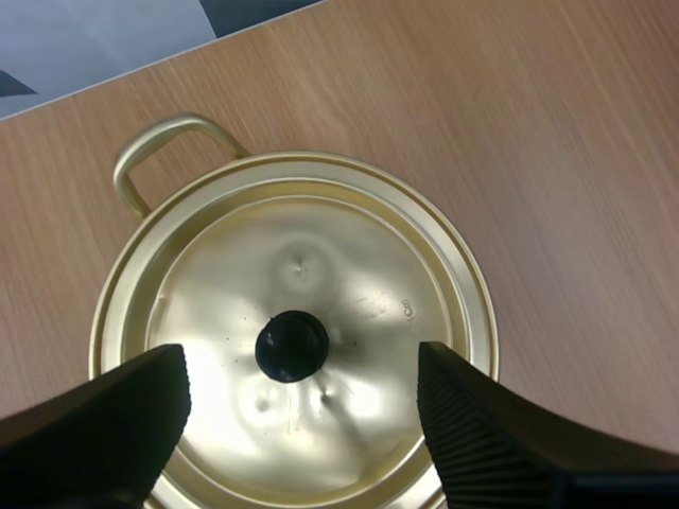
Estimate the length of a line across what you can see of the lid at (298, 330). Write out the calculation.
Physical size: about 17.8 cm
Edges: (93, 330), (494, 330)
Size in pixels = 494 - 93 = 401 px
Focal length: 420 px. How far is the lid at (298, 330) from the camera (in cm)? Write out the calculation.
Distance from the camera = focal length * physical size / size in pixels = 420 * 17.8 / 401 = 18.6 cm
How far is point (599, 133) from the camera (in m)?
0.296
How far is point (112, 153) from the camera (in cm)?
29.5
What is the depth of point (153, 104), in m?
0.296
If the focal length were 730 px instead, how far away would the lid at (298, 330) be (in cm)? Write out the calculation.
Distance from the camera = focal length * physical size / size in pixels = 730 * 17.8 / 401 = 32.4 cm
